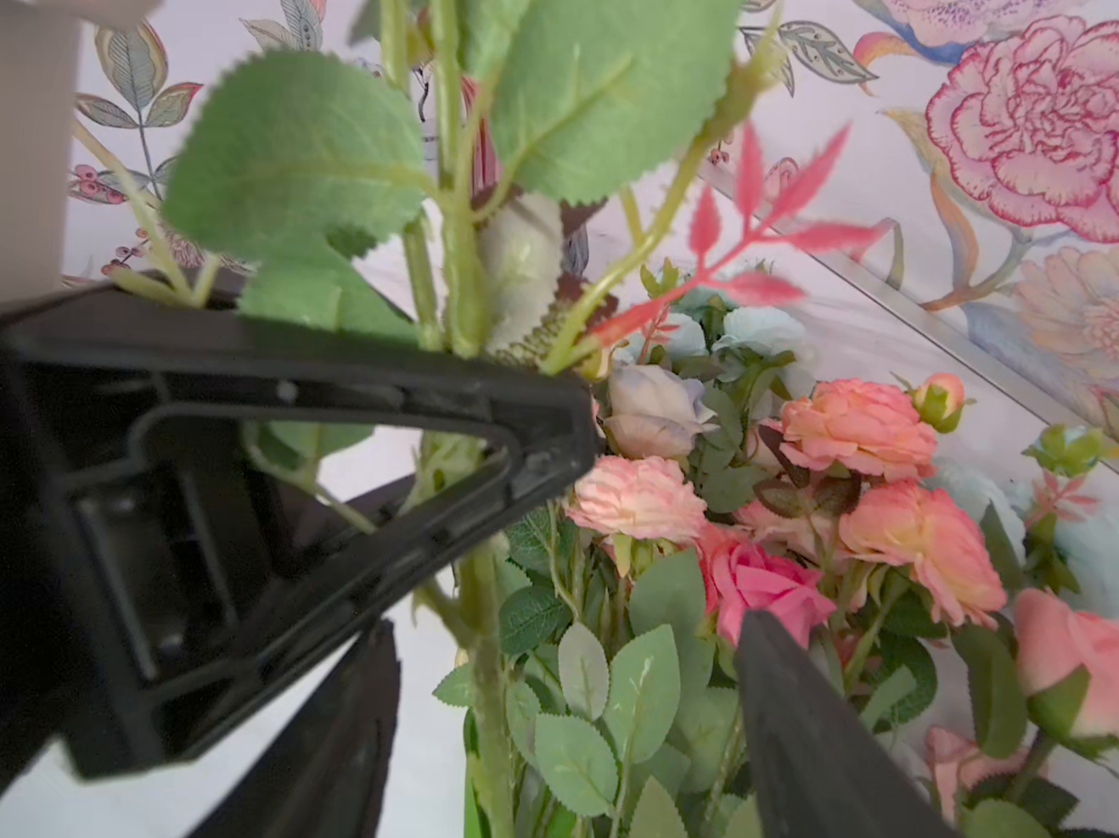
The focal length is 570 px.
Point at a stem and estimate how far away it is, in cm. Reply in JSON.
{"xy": [1043, 743], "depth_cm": 25.0}
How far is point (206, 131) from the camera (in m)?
0.081
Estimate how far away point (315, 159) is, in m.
0.086
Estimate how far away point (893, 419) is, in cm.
28.0
